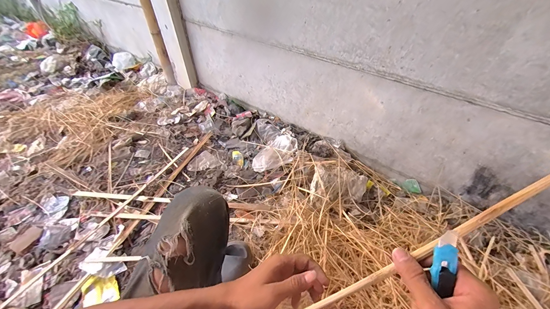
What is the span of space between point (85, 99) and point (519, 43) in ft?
6.395

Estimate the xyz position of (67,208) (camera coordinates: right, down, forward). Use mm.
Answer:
(-859, 222, 971)

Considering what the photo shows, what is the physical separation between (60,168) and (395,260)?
1.356m

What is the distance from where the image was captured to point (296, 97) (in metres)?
1.143

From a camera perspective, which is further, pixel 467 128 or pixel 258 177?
pixel 258 177

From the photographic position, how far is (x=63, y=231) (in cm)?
89.7

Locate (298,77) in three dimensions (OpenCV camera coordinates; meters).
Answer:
(0.107, -0.352, 1.073)

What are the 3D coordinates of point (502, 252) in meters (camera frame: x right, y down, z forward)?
(0.782, 0.339, 0.806)

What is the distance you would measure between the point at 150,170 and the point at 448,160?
4.108ft

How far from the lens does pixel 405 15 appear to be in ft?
2.281

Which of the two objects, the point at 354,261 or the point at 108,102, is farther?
the point at 108,102

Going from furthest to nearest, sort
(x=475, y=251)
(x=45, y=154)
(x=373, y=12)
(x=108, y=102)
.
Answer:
1. (x=108, y=102)
2. (x=45, y=154)
3. (x=475, y=251)
4. (x=373, y=12)

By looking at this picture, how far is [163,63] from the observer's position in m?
1.613

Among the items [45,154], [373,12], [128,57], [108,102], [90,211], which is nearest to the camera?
[373,12]

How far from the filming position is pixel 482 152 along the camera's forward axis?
778 millimetres

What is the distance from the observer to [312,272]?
323 mm

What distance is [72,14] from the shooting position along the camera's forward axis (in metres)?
1.835

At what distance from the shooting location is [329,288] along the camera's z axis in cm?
73.0

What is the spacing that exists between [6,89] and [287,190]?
6.074 feet

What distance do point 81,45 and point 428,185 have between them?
253.5 centimetres

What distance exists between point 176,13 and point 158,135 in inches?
26.79

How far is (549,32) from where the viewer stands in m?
0.546

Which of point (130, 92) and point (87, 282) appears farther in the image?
point (130, 92)
